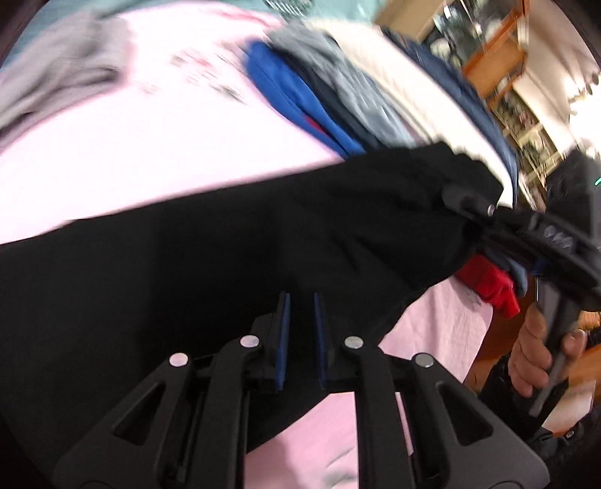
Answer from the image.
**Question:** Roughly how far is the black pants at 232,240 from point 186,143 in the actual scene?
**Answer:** 0.121 metres

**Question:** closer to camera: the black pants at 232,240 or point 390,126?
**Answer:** the black pants at 232,240

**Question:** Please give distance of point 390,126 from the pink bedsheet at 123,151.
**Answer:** 0.370 metres

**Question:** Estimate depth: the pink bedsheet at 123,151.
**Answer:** 0.163 metres

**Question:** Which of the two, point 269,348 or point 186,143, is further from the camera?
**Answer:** point 186,143

